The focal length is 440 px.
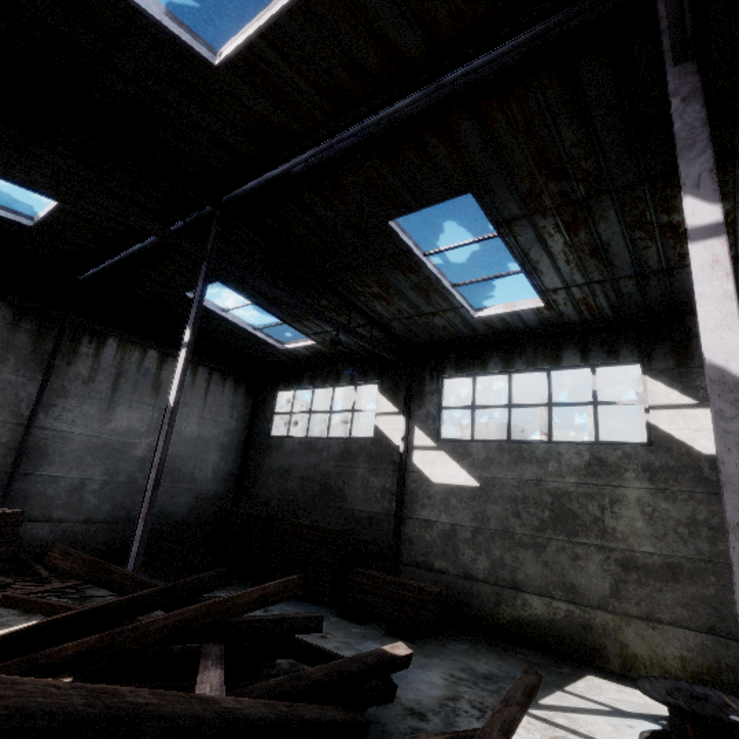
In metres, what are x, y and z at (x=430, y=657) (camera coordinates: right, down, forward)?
(1.25, 5.91, 9.34)

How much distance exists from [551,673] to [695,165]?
381 inches

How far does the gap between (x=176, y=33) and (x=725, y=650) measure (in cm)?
1384

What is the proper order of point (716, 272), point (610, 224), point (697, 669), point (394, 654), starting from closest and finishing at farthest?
point (716, 272) → point (394, 654) → point (610, 224) → point (697, 669)

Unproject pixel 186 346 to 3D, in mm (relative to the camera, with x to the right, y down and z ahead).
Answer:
(-3558, -448, 8427)

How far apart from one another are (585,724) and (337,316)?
10.7 m

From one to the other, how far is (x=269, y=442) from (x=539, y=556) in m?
11.1

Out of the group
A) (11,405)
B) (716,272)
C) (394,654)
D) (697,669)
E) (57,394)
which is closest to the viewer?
(716,272)

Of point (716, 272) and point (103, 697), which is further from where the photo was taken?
point (716, 272)

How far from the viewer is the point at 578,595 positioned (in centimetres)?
1041

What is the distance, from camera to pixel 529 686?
579cm

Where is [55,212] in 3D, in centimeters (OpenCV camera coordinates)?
(-745, -374, 1013)

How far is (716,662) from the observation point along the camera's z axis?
28.8ft

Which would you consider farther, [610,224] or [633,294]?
[633,294]

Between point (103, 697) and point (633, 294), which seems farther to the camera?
point (633, 294)

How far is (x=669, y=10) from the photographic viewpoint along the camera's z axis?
12.0 ft

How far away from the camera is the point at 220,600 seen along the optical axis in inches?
194

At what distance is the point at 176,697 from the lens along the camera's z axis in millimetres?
2319

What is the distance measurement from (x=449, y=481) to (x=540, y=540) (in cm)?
284

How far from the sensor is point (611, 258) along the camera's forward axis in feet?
30.0

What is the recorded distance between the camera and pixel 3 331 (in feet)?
41.4

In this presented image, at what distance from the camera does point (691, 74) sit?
404 cm

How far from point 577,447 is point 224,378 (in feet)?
44.4
